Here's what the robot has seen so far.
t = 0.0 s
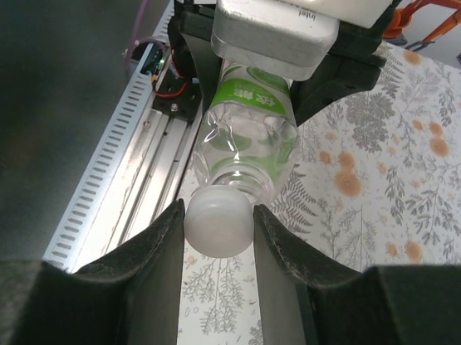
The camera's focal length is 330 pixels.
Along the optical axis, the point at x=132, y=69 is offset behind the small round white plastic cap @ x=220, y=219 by 39.9 centimetres.
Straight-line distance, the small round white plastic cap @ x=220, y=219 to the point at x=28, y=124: 44.2 centimetres.
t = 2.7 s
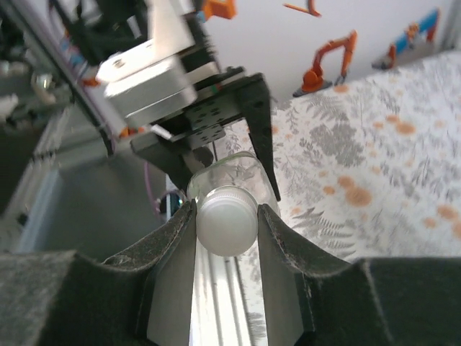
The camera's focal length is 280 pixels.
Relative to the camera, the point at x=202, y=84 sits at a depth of 19.4 centimetres.
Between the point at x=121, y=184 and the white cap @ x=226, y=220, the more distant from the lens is the point at x=121, y=184.
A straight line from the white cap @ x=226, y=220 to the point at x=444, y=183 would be 55.1 centimetres long.
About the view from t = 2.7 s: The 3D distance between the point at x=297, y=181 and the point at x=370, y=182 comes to 14.2 centimetres.
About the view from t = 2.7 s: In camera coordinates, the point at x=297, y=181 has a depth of 60.3 centimetres.
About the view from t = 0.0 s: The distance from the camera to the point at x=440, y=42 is 74.6 centimetres.
